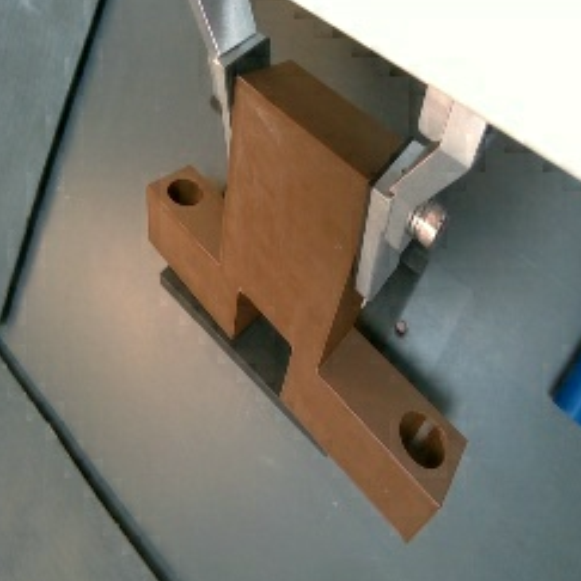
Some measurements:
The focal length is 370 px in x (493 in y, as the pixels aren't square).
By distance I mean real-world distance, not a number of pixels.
Query: What's the distance between the spot at (x=378, y=235) and the spot at (x=390, y=462)? Tell me briefly.
Result: Approximately 7.1 cm.
Query: How far off is the spot at (x=390, y=462) from whoever took this picture? Tell me briefly.
Result: Maybe 14.5 cm.
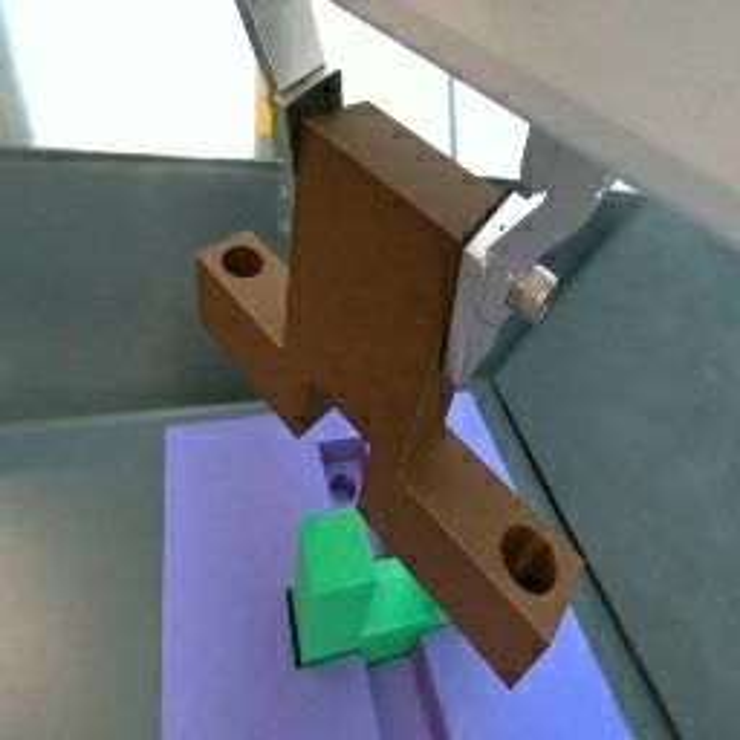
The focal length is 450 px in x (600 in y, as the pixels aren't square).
Query: What's the distance between the spot at (x=411, y=348) and the spot at (x=383, y=76)? Tell me briefly.
Result: Approximately 32.2 cm.
Query: How far off is the spot at (x=209, y=316) from whoever took this picture? Tell me briefly.
Result: Maybe 21.3 cm.
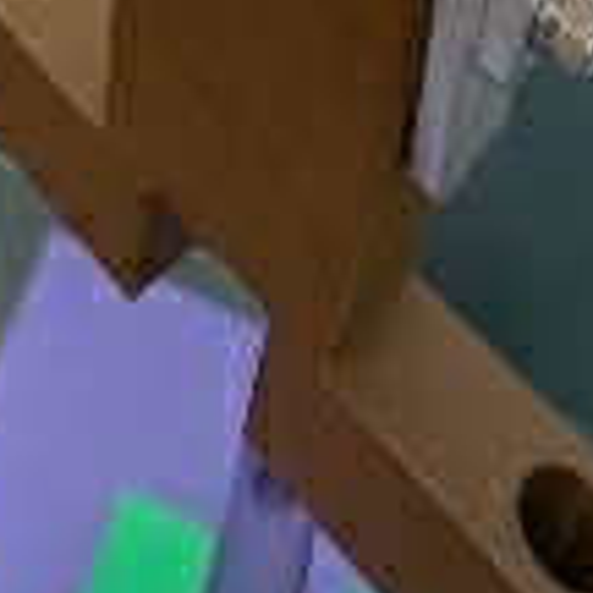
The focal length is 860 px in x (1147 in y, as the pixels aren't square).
Query: What's the distance between the spot at (x=156, y=420) and the spot at (x=546, y=343)? Tell me briefly.
Result: Approximately 20.5 cm.
Query: How far off is the spot at (x=365, y=343) from whoever took this picture? Tell me briefly.
Result: Maybe 17.1 cm.
